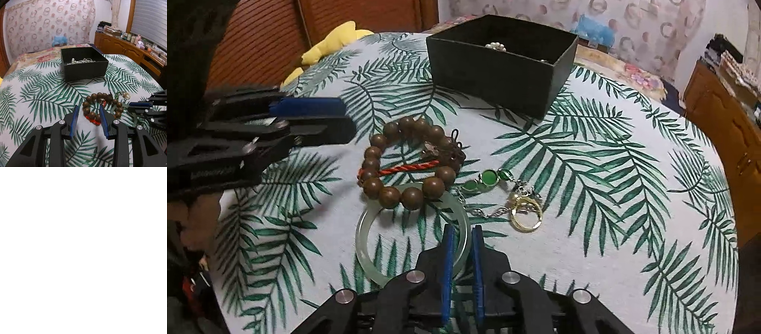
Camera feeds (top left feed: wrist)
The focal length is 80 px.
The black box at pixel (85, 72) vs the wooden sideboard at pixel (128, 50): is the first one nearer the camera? Yes.
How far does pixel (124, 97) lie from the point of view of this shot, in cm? 19.4 centimetres.
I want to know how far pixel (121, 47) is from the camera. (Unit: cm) 128.2 centimetres.
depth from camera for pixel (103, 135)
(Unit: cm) 12.3 centimetres.
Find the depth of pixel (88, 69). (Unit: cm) 21.1 centimetres.
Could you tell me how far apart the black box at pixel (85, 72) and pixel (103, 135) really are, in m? 0.163 metres.
